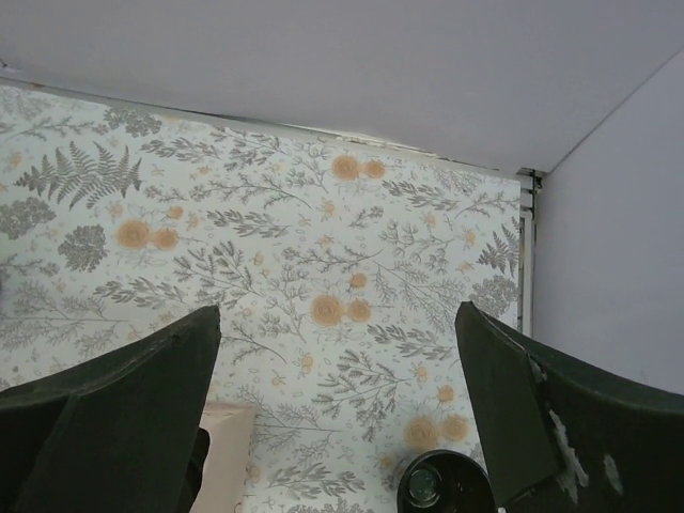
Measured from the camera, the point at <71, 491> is 70 millimeters away.
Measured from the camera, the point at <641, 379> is 379 millimeters away.
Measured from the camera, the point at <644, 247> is 406 millimeters away.
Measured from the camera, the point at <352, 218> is 563 millimeters away.
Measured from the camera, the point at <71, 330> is 486 millimeters away.
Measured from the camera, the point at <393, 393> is 498 millimeters away.
